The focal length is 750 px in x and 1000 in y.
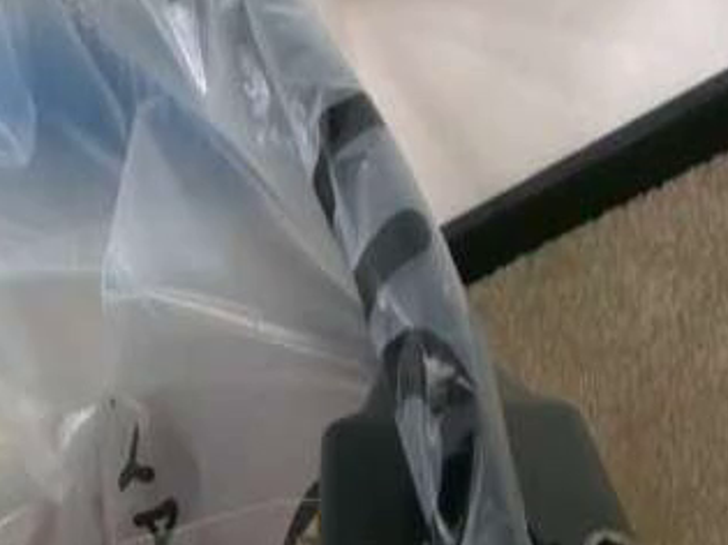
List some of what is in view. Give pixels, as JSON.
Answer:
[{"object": "bag", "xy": [82, 289]}]

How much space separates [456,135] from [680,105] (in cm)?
13.7

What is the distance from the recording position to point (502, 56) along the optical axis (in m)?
0.451

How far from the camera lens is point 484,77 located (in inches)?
18.03

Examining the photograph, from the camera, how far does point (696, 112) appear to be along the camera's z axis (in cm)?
47.3

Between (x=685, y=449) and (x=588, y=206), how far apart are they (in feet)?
0.460

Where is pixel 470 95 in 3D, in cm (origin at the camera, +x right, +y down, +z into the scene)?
(6.4, -7.9, 46.7)

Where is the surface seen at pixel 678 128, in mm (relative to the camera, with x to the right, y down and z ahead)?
(196, -66, 479)

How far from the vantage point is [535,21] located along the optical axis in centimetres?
43.7

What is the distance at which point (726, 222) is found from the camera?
18.69 inches

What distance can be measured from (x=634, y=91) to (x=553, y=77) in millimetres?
52

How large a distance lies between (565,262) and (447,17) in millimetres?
166

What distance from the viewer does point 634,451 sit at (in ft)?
1.498

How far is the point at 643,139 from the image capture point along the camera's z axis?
485 mm

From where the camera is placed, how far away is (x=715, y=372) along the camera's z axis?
448 mm
